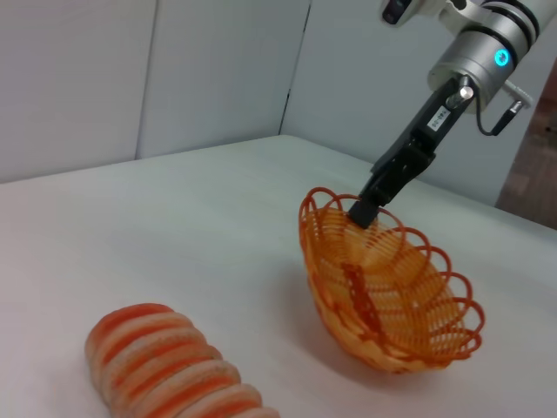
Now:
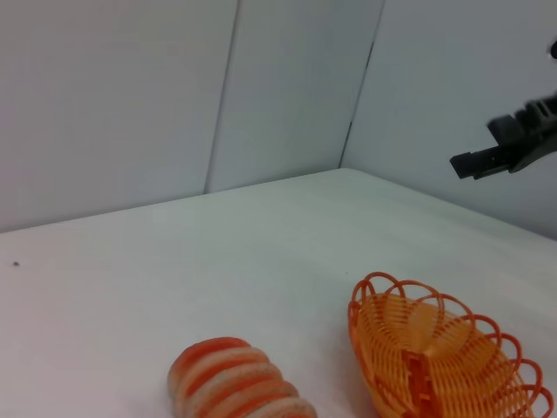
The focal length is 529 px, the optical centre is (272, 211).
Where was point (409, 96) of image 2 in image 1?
[347, 61]
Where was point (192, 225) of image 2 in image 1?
[121, 192]
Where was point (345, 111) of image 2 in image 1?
[283, 76]
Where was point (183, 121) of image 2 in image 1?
[108, 81]
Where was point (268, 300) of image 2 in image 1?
[199, 266]
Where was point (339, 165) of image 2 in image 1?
[279, 132]
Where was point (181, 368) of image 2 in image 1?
[98, 337]
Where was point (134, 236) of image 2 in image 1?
[56, 203]
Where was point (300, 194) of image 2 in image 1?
[238, 160]
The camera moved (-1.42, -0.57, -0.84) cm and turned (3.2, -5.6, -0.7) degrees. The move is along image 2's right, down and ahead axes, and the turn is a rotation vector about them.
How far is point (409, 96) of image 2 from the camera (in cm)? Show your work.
Same point in image 1: (347, 61)
Lens distortion: small
Corrected for the turn = (347, 61) rotated by (-3.2, 5.6, 0.7) degrees = (401, 91)
Disparity in x = 401 - 409 = -8 px, too small to triangulate
Depth by eye ≈ 83.4 cm
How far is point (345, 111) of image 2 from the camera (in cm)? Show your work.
Same point in image 1: (283, 76)
Lens distortion: small
Corrected for the turn = (283, 76) rotated by (-3.2, 5.6, 0.7) degrees = (336, 107)
Disparity in x = 336 - 345 = -9 px, too small to triangulate
Depth by eye ≈ 84.7 cm
